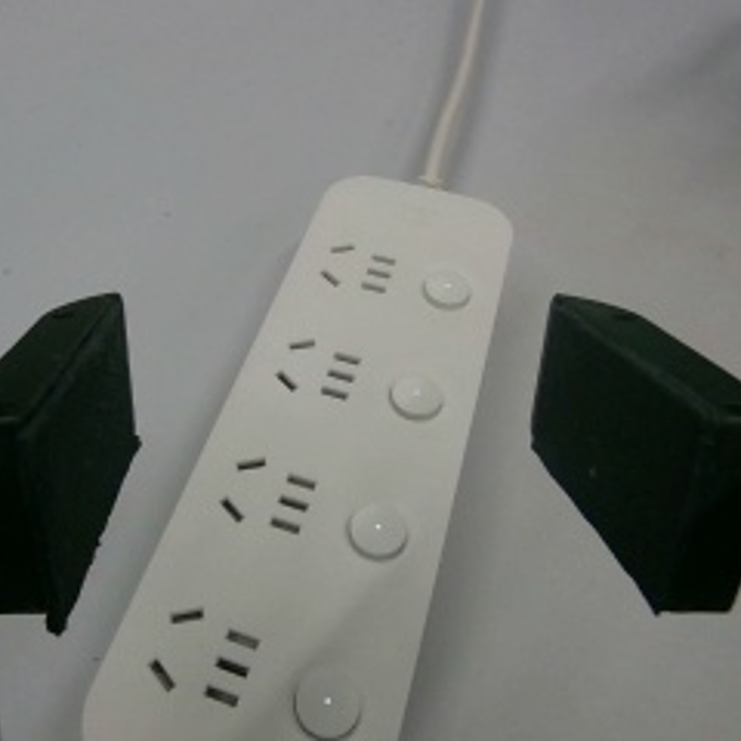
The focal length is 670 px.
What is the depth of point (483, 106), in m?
0.323
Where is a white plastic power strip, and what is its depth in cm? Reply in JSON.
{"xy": [270, 631], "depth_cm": 15.7}
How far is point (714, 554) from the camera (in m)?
0.079
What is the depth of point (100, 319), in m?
0.099
